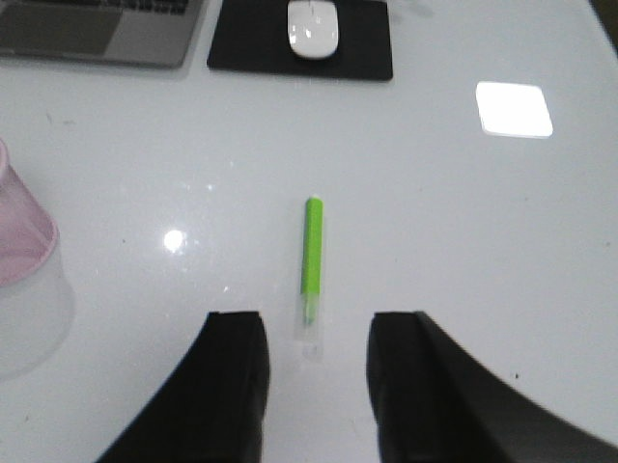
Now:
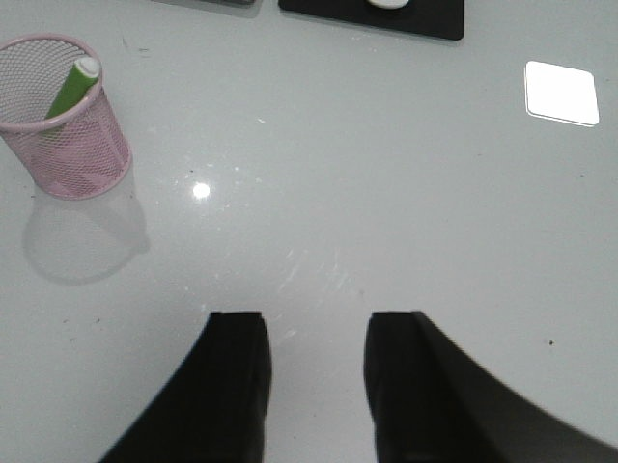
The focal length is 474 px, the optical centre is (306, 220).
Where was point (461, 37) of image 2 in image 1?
[392, 77]
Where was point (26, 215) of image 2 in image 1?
out of view
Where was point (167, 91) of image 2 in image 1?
[96, 161]
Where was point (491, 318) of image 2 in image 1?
hidden
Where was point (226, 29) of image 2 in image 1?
[156, 92]
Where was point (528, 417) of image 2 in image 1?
on the gripper
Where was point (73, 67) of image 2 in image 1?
out of view
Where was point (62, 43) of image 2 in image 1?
out of view
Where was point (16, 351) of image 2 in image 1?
out of view
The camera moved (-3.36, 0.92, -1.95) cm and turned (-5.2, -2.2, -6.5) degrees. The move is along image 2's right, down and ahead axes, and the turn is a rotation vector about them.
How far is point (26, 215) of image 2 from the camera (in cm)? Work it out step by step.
In image 1: out of view, so can't triangulate
Estimated depth ≈ 39.1 cm
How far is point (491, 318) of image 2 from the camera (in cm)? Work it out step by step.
In image 1: hidden, so can't triangulate
Estimated depth ≈ 37.8 cm
